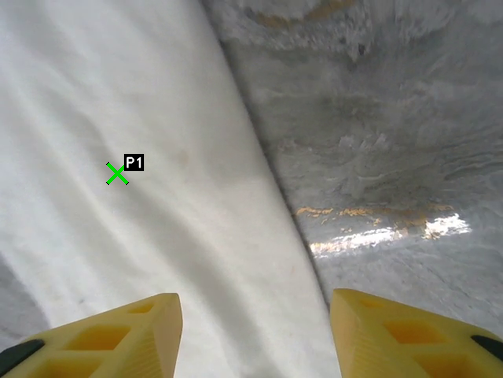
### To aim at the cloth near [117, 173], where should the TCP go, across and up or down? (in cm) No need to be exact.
Left: 7 cm, then up: 1 cm

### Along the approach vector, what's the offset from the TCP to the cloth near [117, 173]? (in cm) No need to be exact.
Approx. 8 cm

